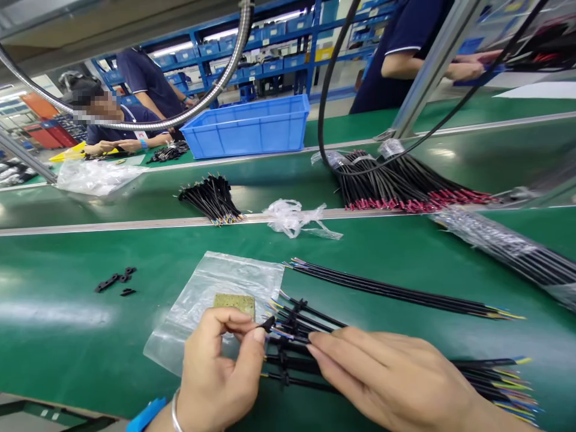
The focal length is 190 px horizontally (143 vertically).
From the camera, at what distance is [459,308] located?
0.35 m

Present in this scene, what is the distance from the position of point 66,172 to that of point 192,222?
714mm

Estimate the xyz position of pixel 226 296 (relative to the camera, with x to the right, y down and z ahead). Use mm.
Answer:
(-101, 183, 306)

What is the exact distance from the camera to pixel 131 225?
426 millimetres

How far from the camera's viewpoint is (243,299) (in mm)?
309

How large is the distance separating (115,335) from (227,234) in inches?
12.27

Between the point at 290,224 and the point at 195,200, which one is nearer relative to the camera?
the point at 290,224

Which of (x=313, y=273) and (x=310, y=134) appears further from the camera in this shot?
(x=310, y=134)

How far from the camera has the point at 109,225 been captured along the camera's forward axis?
418mm

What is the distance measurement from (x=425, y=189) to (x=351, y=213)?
0.611 feet

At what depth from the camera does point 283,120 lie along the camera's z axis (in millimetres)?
666

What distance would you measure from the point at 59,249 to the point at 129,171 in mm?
505

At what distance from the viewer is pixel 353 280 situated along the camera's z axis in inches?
14.23

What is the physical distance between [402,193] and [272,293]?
39.0 centimetres

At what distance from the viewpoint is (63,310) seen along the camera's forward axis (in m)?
0.24

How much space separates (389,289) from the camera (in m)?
0.36

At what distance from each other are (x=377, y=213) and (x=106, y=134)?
1.38m

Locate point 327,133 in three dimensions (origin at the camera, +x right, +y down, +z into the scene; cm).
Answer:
(25.2, -78.6, 154.2)

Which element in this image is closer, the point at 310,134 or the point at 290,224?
the point at 290,224

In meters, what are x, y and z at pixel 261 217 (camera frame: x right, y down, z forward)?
(-0.066, 0.005, 0.482)

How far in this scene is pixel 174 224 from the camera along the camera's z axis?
44.0cm
